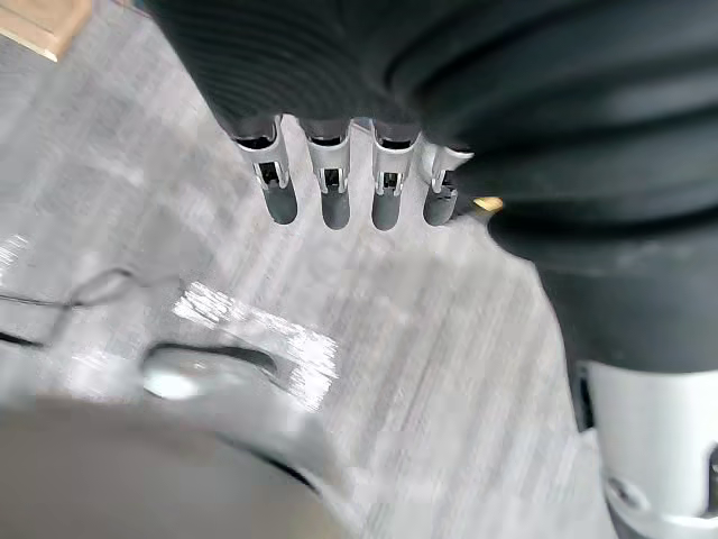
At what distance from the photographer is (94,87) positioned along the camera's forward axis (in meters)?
0.478

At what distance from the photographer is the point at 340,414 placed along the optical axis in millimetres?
550

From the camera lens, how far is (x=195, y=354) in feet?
1.635

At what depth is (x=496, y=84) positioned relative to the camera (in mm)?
45

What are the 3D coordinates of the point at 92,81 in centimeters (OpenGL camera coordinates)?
(-39.5, 28.4, -47.7)

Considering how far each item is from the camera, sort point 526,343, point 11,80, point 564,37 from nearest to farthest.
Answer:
point 564,37, point 11,80, point 526,343

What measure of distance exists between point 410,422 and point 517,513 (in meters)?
0.301

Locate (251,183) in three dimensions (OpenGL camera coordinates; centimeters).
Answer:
(-18.5, 15.3, -53.0)

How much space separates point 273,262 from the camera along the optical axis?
1.742ft

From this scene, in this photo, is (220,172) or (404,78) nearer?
(404,78)

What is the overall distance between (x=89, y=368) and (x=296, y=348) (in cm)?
27.9

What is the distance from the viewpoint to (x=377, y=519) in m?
0.569

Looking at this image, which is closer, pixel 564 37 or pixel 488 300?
pixel 564 37

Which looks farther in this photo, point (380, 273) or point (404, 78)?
point (380, 273)

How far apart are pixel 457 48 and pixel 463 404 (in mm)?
641

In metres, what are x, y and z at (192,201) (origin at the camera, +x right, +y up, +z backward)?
(-0.264, 0.118, -0.504)

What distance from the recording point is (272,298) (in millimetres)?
528

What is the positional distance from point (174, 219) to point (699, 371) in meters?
0.569

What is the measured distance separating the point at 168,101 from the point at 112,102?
73mm

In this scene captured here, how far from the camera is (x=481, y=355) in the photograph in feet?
2.044

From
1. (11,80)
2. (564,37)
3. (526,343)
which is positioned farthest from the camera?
(526,343)

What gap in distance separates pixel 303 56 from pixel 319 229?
19.44 inches

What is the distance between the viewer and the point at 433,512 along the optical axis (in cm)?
59.9
